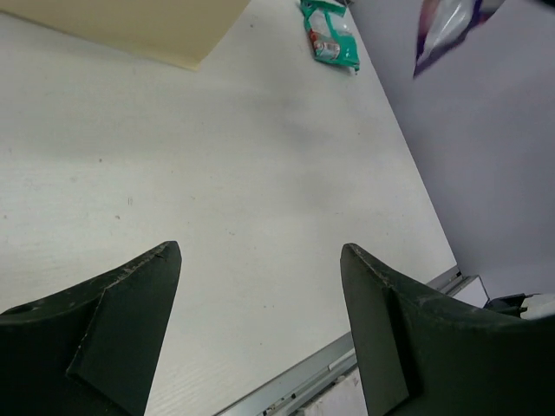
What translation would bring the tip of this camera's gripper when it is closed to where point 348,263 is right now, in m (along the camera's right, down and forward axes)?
(0.036, 0.004, -0.015)

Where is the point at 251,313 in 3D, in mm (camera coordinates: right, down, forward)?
(-21, 107, 355)

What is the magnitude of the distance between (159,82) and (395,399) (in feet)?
1.271

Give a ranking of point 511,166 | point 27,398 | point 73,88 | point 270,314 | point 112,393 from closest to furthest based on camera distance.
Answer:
point 27,398 → point 112,393 → point 73,88 → point 270,314 → point 511,166

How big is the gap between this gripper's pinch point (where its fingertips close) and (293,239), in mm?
286

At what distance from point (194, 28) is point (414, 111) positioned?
610 millimetres

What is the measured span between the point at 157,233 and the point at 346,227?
294mm

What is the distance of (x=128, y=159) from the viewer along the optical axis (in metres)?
0.326

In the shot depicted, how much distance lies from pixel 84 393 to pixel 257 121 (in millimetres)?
423

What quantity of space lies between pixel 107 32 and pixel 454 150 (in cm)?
71.2

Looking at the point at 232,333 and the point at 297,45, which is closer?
the point at 232,333

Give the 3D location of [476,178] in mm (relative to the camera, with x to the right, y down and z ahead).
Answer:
(446, -72, 733)

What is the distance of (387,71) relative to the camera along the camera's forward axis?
841mm

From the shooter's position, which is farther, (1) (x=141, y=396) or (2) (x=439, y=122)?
(2) (x=439, y=122)

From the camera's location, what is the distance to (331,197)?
1.695 feet

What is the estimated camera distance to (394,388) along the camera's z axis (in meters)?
0.084

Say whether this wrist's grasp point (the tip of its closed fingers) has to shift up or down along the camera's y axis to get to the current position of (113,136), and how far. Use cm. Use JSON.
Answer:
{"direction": "up", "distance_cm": 8.8}

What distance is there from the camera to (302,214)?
0.460m

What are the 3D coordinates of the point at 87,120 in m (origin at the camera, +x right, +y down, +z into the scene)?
(-0.171, -0.084, 0.313)

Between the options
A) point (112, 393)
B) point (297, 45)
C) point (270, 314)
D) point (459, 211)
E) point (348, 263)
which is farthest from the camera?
point (459, 211)

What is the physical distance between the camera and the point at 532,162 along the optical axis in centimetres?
66.5

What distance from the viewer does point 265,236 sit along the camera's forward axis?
40.4 centimetres

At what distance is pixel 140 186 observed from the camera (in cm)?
32.4

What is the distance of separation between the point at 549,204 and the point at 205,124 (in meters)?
0.674

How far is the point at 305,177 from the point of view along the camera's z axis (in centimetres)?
49.2

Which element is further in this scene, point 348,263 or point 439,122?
point 439,122

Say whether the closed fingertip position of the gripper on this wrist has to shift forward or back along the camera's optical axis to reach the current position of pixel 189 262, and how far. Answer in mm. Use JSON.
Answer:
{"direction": "forward", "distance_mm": 181}
